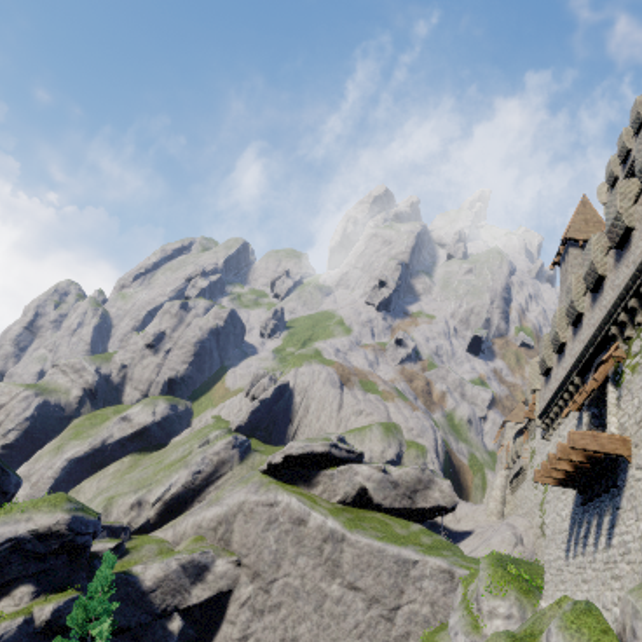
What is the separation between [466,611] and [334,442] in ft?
87.6

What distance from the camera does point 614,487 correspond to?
678 inches

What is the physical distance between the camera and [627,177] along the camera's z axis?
110ft

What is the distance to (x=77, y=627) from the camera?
3291 cm

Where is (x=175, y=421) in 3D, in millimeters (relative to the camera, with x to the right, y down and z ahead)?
(-20410, 14235, 82594)

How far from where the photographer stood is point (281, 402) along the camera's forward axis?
80.9 m

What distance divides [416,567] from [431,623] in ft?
12.1

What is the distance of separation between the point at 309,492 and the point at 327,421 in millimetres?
25024

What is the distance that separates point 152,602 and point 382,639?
17896 millimetres

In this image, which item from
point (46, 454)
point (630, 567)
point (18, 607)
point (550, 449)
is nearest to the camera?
point (630, 567)

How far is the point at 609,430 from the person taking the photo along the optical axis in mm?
18024

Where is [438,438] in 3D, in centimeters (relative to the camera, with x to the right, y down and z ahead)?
(1662, 1628, 7713)

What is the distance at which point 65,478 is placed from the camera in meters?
72.1

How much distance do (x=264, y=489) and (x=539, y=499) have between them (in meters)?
24.4

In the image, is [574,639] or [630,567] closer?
[574,639]

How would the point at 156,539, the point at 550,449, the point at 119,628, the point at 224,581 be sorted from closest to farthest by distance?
the point at 550,449 < the point at 119,628 < the point at 224,581 < the point at 156,539

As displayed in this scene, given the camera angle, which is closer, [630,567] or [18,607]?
[630,567]

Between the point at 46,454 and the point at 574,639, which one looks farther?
the point at 46,454

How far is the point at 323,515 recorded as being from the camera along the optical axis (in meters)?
47.6

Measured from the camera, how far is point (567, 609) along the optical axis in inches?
457

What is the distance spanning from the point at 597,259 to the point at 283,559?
37595 mm

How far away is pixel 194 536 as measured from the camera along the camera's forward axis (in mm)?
52213

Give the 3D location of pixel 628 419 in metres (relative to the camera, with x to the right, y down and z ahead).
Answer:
(9.66, 3.08, 16.87)
